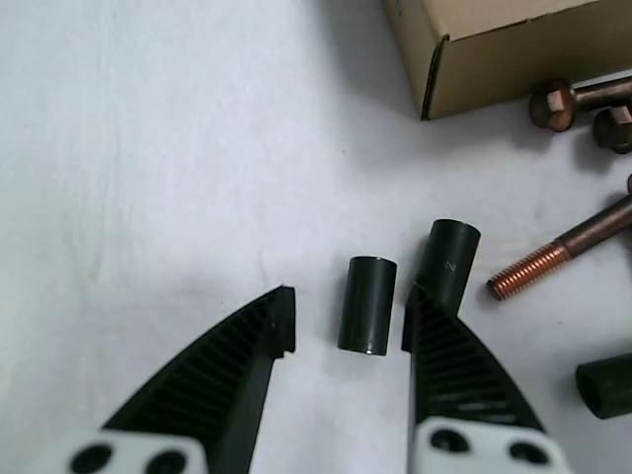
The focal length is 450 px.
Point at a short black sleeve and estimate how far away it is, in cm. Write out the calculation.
Pixel: (367, 305)
Endpoints: (361, 353), (373, 257)
Size in pixels = √((373 - 361)² + (353 - 257)²) = 97 px
True size ≈ 3.3 cm
Distance = focal length × true size / size in pixels = 450 × 3.3 / 97 = 15.3 cm
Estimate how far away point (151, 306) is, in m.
0.179
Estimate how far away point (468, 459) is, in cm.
7.3
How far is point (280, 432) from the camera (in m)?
0.163
